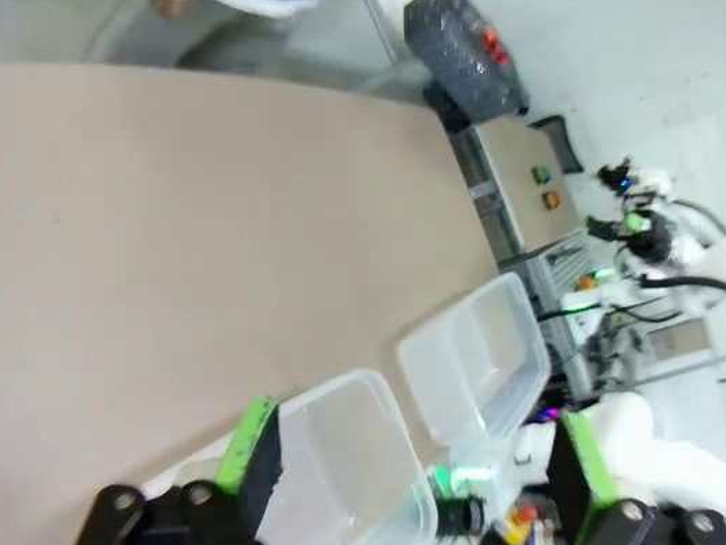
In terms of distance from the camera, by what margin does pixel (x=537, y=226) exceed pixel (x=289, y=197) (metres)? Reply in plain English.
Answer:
Roughly 1.338 meters farther from the camera.
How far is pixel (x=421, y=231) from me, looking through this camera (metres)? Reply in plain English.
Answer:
Somewhere near 0.870 meters.
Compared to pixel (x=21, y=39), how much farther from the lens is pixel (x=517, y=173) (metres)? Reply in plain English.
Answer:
The gap is 0.973 meters.
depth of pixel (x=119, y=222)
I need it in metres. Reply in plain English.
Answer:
Its depth is about 0.441 meters.
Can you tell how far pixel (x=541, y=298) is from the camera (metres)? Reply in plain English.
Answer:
The depth is 1.957 meters.
